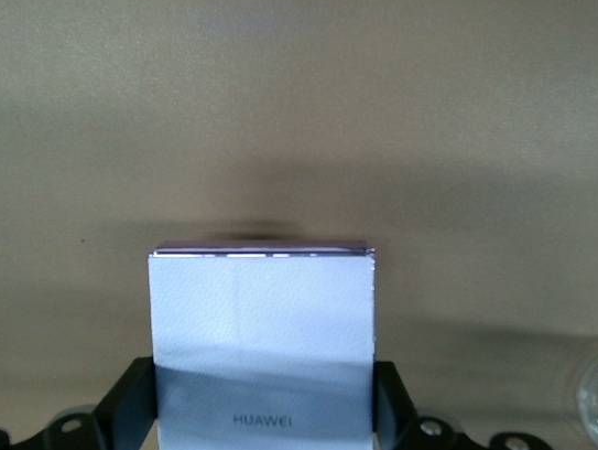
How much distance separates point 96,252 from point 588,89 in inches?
8.85

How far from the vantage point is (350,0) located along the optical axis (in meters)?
0.169

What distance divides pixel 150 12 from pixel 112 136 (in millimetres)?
52

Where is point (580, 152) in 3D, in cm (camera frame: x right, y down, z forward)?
(12.4, -3.2, 18.6)

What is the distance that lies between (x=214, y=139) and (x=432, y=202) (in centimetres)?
9.9

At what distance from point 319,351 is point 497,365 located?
0.119m

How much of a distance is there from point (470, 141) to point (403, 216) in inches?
1.69

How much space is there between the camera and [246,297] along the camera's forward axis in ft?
0.444

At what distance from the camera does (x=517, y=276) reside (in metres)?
0.198

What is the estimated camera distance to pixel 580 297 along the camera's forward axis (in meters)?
0.201

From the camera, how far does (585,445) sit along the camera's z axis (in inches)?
8.66

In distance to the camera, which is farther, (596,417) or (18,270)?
(596,417)

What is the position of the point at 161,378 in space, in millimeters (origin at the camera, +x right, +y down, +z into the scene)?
(-46, 51, 141)

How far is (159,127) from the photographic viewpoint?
0.178m

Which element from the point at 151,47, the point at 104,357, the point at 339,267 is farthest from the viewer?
the point at 104,357

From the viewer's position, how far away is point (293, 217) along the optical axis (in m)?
0.188

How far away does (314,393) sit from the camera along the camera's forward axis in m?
0.137

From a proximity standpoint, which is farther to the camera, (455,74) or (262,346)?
(455,74)

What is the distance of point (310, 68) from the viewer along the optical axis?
0.572 ft

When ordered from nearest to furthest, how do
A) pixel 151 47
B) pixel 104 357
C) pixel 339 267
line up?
pixel 339 267, pixel 151 47, pixel 104 357

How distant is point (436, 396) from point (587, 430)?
8.3 cm

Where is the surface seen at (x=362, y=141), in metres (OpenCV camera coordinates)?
(0.027, -0.035, 0.182)
